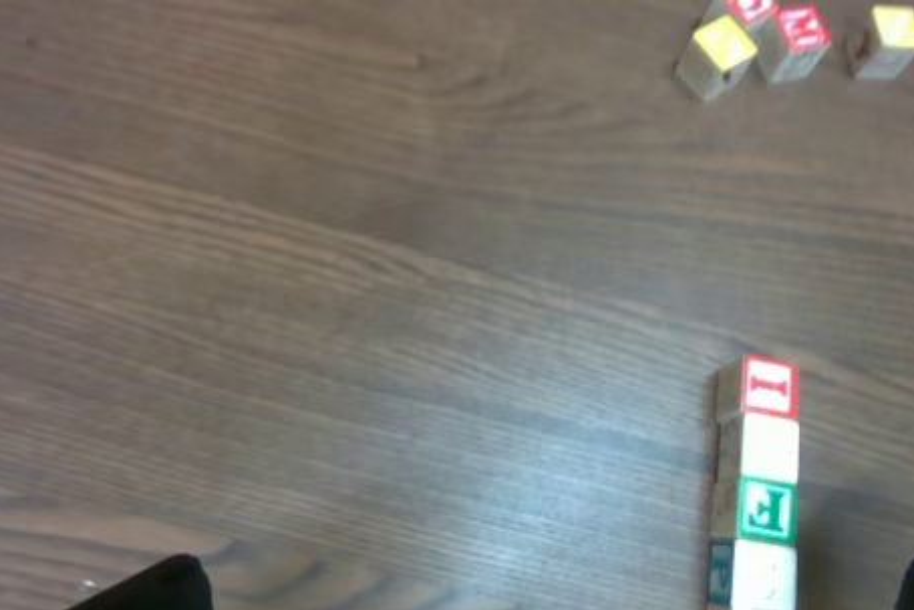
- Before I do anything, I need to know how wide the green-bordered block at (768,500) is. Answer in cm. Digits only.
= 2.9
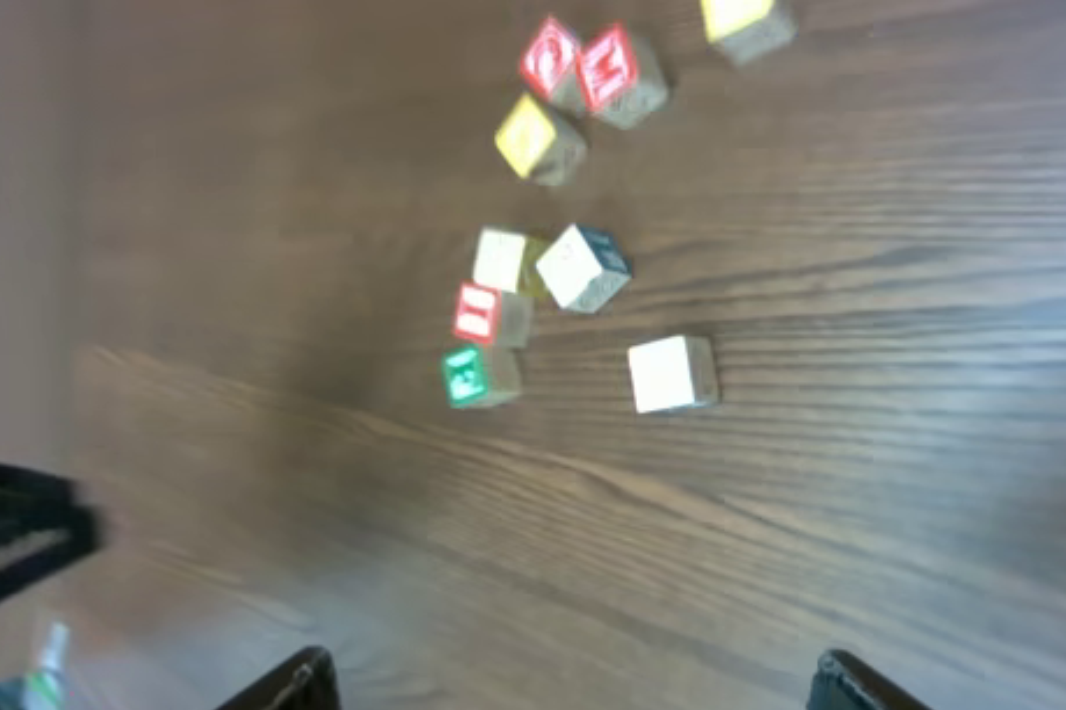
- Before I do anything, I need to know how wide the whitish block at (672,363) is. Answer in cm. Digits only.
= 3.9
